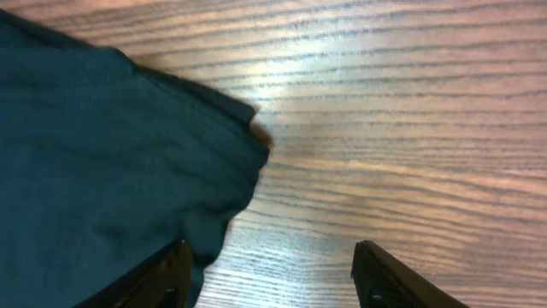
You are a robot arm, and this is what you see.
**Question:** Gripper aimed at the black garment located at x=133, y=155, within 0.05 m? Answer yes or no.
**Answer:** No.

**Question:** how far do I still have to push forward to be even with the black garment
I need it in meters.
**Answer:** Around 0.107 m.

